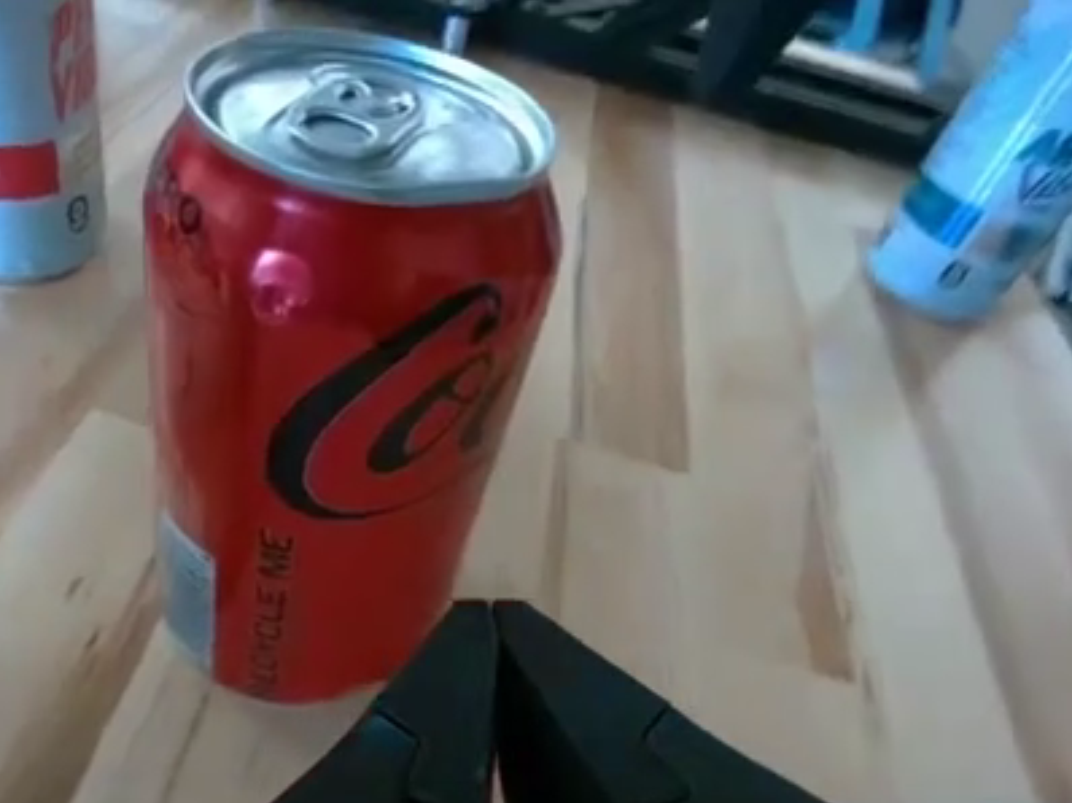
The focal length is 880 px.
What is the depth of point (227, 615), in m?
0.170
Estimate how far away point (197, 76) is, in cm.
12.1
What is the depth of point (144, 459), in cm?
23.6
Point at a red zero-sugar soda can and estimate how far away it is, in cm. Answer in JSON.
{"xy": [351, 216], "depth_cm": 10.9}
